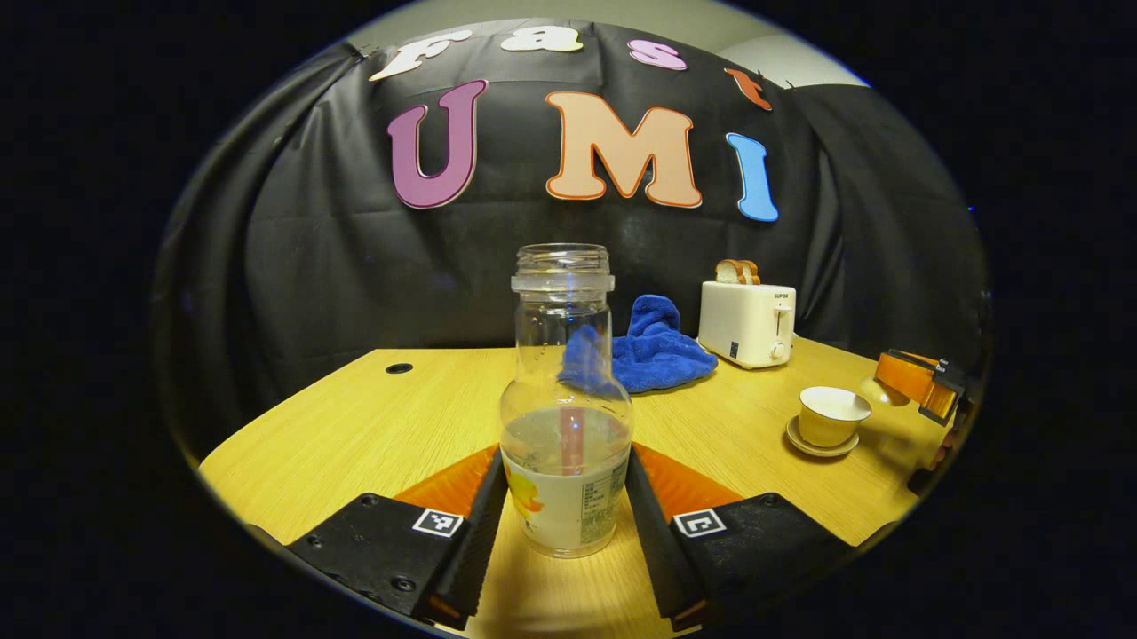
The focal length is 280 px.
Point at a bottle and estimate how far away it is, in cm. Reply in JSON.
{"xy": [566, 405], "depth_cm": 9.6}
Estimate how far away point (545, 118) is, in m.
0.430
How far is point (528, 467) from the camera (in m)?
0.093
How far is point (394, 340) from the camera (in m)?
0.539
